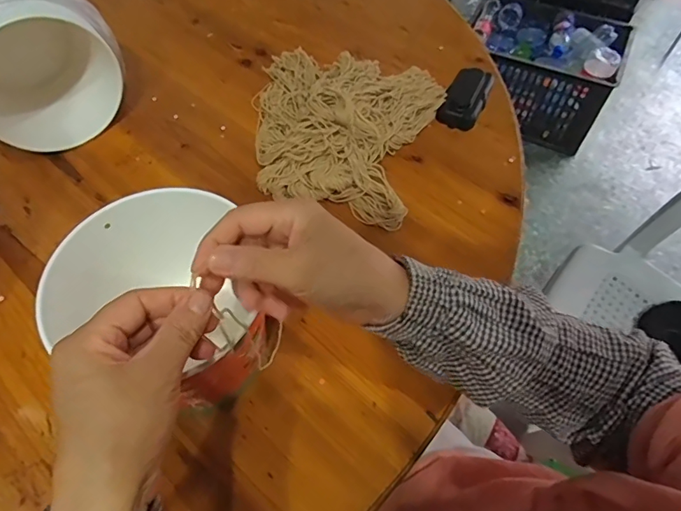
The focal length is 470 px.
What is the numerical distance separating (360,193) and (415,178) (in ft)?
0.249

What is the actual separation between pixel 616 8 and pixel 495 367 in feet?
5.807

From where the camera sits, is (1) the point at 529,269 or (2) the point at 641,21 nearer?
(1) the point at 529,269

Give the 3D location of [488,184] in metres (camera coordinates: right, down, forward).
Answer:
(0.176, -0.085, 0.565)

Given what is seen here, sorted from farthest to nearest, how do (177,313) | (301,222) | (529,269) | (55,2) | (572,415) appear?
(529,269)
(55,2)
(572,415)
(301,222)
(177,313)

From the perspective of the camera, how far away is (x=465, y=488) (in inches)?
19.42

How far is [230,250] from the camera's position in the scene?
267mm

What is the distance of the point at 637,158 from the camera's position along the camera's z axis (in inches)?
64.71

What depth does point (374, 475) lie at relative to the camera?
15.20 inches

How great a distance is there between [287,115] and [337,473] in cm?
41.1

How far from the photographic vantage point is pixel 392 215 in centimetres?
52.5

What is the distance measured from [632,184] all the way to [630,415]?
149.4cm

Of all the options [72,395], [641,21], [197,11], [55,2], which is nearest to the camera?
[72,395]

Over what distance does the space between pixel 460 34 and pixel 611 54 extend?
94.2 centimetres

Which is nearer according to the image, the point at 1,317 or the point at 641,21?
the point at 1,317

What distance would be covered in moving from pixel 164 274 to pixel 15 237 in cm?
24.4

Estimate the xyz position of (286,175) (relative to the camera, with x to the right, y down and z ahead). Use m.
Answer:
(-0.062, -0.090, 0.525)

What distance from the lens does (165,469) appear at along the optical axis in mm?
385

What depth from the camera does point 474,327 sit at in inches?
11.68

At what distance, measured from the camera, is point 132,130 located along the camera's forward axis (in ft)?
1.963

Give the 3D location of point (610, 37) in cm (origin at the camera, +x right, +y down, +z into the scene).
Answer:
(81.5, -66.0, 144.9)

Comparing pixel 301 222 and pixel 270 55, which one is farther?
pixel 270 55

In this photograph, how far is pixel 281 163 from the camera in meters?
0.524
